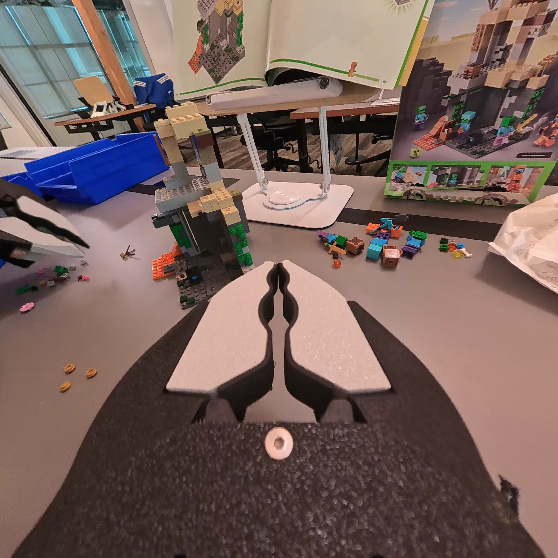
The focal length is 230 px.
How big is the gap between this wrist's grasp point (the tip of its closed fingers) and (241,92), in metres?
0.313

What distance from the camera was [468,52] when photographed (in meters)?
0.270

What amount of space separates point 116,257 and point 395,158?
474mm

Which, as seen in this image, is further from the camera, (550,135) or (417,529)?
(550,135)

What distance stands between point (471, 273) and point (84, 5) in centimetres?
519.9

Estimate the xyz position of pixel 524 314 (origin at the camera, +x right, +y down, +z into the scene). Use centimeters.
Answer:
(21.7, 3.1, 20.7)

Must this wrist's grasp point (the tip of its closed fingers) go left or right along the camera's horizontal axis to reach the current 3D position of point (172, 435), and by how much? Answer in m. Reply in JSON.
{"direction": "left", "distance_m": 0.023}

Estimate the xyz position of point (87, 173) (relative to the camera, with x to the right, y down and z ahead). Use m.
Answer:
(-0.454, -0.250, 0.555)

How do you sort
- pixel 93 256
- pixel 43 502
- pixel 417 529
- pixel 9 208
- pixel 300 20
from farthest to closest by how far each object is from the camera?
pixel 93 256, pixel 9 208, pixel 300 20, pixel 43 502, pixel 417 529

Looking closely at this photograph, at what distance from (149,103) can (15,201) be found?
4.478 m

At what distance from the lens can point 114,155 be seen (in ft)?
1.964

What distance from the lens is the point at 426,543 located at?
0.124 ft

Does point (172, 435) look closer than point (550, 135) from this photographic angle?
Yes

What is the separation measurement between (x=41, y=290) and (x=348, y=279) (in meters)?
0.437

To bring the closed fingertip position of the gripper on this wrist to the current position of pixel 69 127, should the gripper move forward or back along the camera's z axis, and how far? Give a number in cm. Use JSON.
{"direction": "forward", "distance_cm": 280.6}

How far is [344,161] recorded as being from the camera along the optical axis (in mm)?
2675

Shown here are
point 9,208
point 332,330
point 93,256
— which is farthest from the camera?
point 93,256

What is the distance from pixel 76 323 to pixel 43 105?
22.108 feet

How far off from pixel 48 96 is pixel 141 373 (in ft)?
23.188

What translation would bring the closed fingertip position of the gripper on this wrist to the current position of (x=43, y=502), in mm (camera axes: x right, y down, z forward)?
(-157, 157, 12)

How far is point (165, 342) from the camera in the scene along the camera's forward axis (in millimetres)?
78

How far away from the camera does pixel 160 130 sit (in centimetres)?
24.9

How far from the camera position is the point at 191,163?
11.891 feet

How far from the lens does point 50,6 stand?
13.809 ft

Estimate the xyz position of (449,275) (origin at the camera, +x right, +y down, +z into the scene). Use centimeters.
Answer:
(18.4, -0.3, 25.3)

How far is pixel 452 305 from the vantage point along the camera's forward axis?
225 millimetres

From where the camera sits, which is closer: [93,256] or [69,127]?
[93,256]
